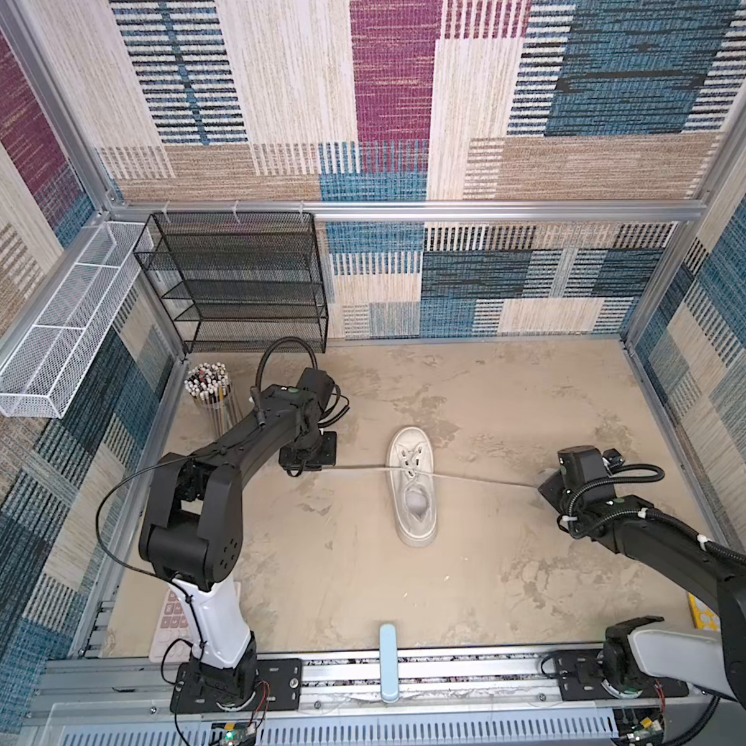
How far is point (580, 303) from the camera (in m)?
1.191
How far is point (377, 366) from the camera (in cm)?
118.3
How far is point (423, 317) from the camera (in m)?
1.213
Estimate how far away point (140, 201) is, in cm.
94.7
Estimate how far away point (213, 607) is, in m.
0.559
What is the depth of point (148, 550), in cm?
50.2
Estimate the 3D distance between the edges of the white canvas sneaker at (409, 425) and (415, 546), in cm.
24.5
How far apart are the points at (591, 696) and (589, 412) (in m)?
0.571
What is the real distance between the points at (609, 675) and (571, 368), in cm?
68.1
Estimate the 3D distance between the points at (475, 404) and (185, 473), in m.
0.734
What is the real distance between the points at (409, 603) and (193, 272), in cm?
85.9
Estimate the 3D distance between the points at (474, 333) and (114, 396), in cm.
86.3
